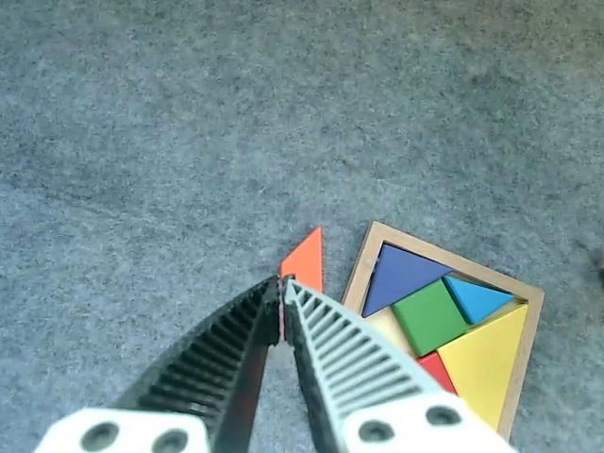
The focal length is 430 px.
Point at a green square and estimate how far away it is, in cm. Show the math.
Position in the image: (430, 320)
Edges: (415, 292), (443, 344)
Span in the image = sqrt((443 - 415)^2 + (344 - 292)^2) = 59 px
Actual span: about 3.5 cm
Depth = focal length * actual span / span in the image = 430 * 3.5 / 59 = 25.5 cm
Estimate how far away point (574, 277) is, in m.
0.289
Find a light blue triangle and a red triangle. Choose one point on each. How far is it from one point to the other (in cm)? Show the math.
Light blue triangle: at (477, 301), depth: about 26.8 cm
Red triangle: at (303, 263), depth: about 26.1 cm
Difference in the image plane: about 11.1 cm
Depth difference = 26.8 - 26.1 = 0.7 cm
Straight-line distance = sqrt(difference in the image plane^2 + depth difference^2) = sqrt(11.1^2 + 0.7^2) = 11.1 cm
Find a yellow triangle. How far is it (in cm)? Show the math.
Position in the image: (478, 359)
Edges: (439, 348), (512, 367)
Span in the image = sqrt((512 - 439)^2 + (367 - 348)^2) = 75 px
Actual span: about 4.7 cm
Depth = focal length * actual span / span in the image = 430 * 4.7 / 75 = 26.9 cm
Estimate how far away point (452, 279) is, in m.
0.269
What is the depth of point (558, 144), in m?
0.310
